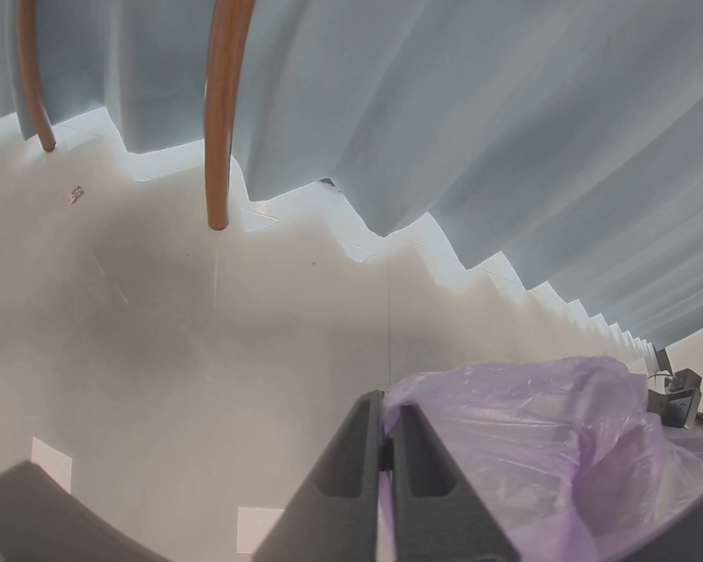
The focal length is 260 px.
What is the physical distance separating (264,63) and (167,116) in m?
0.16

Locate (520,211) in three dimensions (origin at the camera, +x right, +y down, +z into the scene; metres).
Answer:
(0.256, -0.104, 0.333)

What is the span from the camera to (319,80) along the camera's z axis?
0.21m

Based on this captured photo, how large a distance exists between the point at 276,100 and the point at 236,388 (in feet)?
0.94

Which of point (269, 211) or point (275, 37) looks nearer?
point (275, 37)

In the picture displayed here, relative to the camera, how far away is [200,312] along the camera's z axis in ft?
0.88

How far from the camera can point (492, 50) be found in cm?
16.3

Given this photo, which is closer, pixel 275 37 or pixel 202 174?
pixel 275 37

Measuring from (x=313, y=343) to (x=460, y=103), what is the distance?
312 millimetres

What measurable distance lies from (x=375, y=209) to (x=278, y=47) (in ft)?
0.76

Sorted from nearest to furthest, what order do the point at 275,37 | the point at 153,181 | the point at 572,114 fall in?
the point at 275,37 < the point at 572,114 < the point at 153,181

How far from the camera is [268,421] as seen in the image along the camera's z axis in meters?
0.25

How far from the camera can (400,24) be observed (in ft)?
0.62

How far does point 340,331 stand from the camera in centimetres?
32.7

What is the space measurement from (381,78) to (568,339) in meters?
0.76

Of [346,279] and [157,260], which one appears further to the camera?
[346,279]

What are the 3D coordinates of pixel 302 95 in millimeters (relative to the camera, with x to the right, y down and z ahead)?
(-53, -182, 218)

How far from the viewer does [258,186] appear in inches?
12.02

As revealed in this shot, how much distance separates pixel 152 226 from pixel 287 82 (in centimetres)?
24.0

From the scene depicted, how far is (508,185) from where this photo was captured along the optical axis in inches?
13.21

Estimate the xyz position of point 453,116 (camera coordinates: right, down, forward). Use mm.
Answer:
(104, -171, 223)

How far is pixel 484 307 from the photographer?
18.29 inches

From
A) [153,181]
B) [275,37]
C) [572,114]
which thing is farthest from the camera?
[153,181]
